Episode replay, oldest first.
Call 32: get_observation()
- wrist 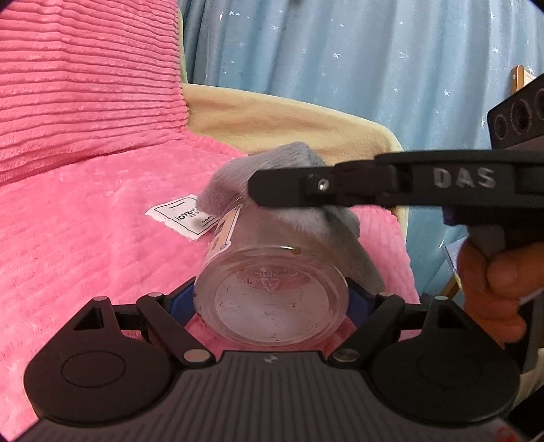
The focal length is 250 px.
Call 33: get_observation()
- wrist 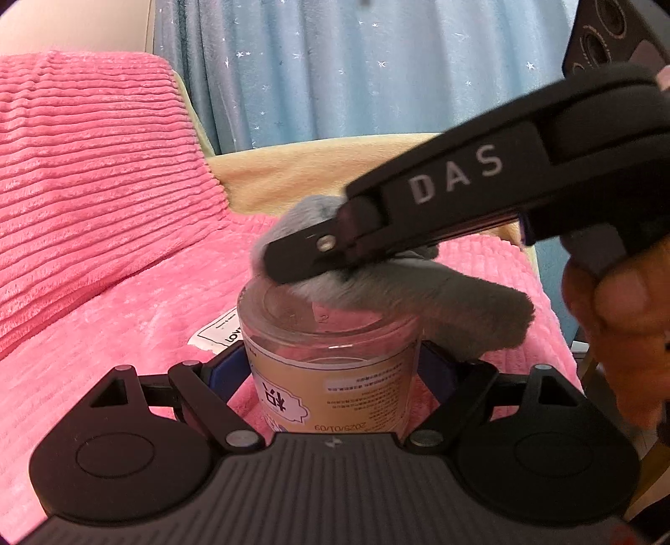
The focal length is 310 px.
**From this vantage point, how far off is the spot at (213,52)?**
57.3 centimetres

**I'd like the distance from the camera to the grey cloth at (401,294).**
9.7 centimetres

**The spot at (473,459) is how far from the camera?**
5.0 centimetres

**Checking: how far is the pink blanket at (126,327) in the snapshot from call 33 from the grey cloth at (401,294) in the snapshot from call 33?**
28.4 centimetres

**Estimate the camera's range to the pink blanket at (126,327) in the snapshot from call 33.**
25.5 centimetres

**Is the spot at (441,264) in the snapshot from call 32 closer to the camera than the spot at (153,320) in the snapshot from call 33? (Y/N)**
N

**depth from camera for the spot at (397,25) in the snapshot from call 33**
49.4 centimetres

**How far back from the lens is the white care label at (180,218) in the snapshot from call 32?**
26.1 centimetres

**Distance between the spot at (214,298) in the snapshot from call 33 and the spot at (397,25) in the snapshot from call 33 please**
63.9 centimetres

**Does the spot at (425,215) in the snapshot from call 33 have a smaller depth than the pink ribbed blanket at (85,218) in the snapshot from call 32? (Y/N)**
Y

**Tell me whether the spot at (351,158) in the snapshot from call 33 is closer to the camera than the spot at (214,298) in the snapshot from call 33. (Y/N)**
N

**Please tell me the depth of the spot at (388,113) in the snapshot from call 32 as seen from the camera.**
55.7 centimetres

